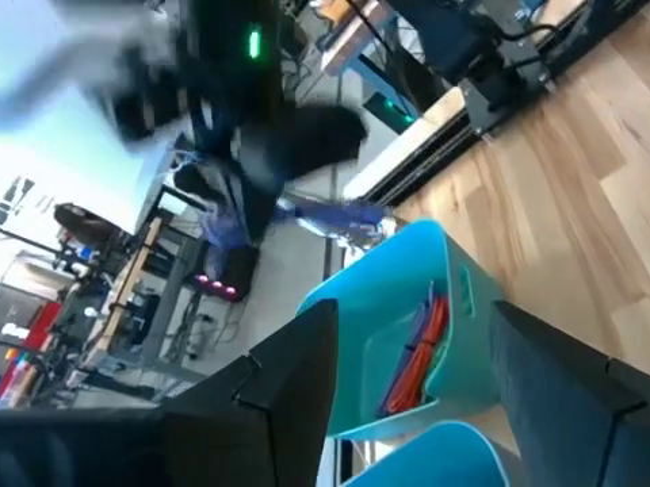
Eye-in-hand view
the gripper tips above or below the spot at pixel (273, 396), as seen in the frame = above
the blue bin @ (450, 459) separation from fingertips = 29.3 centimetres
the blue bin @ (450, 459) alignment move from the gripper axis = right: 4.2 centimetres / down: 22.8 centimetres
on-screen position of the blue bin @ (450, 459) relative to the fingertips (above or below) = below
